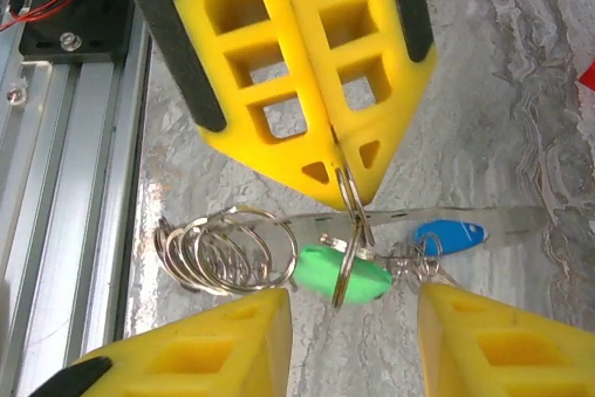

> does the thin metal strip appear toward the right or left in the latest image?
Right
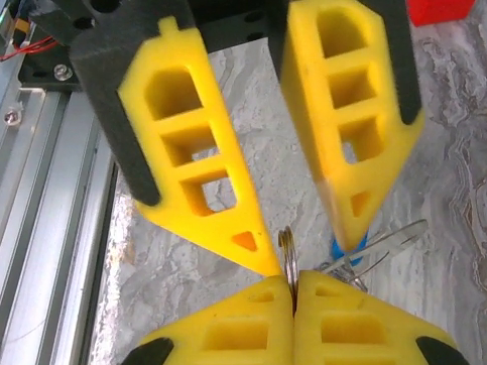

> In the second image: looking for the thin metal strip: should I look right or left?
Left
